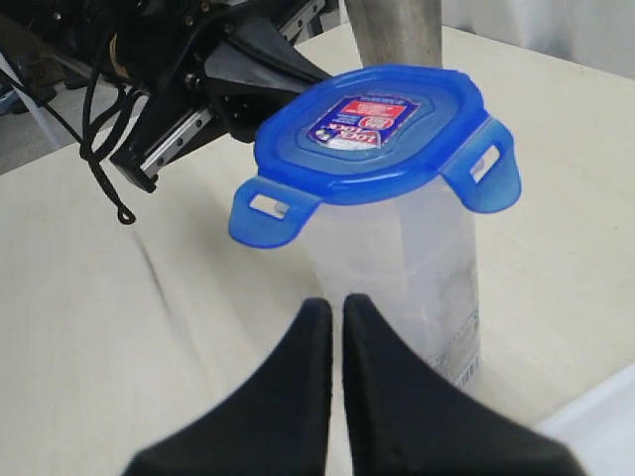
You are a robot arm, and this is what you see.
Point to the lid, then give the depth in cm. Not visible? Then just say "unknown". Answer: (373, 134), 18 cm
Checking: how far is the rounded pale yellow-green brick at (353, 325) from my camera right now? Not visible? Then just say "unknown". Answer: unknown
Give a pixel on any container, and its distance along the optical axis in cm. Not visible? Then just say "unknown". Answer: (417, 258), 18 cm
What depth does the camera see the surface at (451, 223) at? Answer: I'd say 18 cm.
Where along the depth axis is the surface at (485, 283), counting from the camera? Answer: About 34 cm from the camera.
